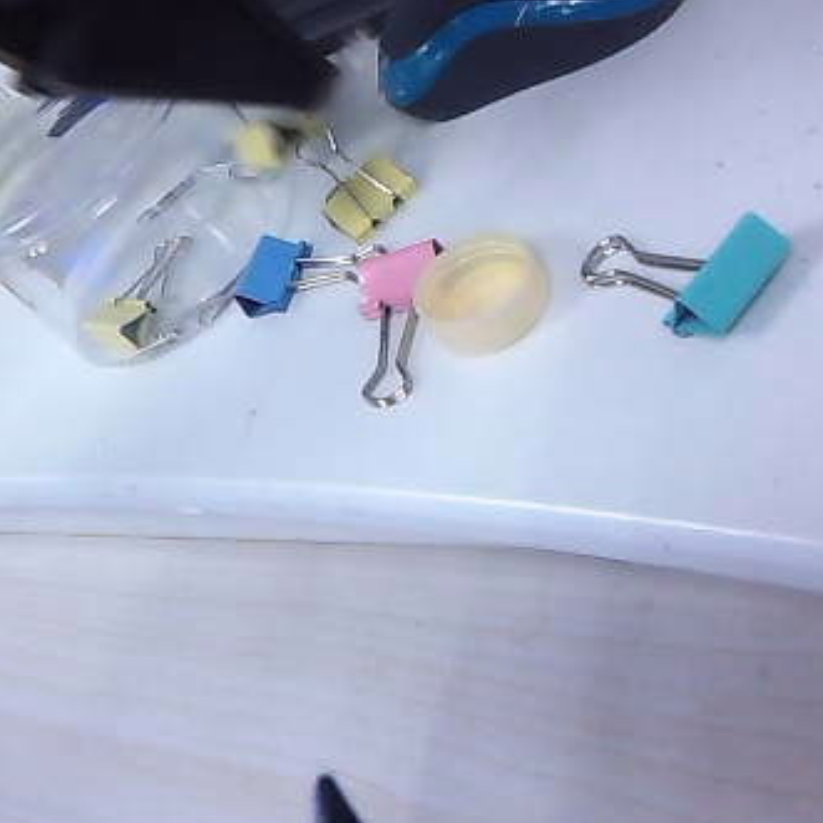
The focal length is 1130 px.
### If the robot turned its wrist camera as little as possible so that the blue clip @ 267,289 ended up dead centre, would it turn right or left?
Left.

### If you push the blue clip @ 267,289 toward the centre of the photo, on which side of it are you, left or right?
Left.

